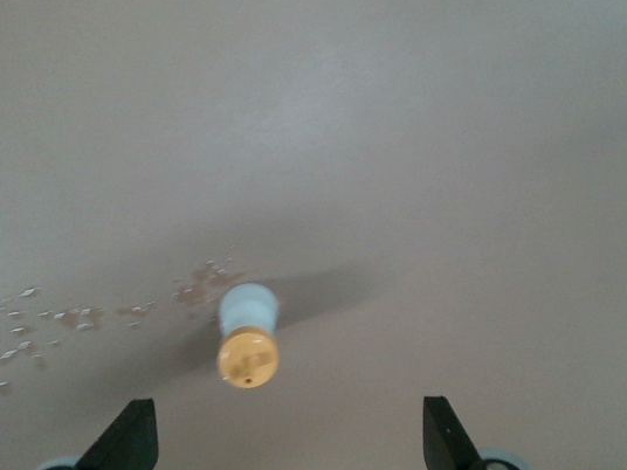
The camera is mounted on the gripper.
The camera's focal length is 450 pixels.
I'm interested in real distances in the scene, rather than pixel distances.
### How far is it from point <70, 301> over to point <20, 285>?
~5.8 cm

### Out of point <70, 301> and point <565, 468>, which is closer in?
Point <70, 301>

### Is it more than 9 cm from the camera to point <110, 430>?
Yes

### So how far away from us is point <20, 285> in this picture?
~52.7 cm

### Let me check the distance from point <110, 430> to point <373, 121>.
~47.3 cm

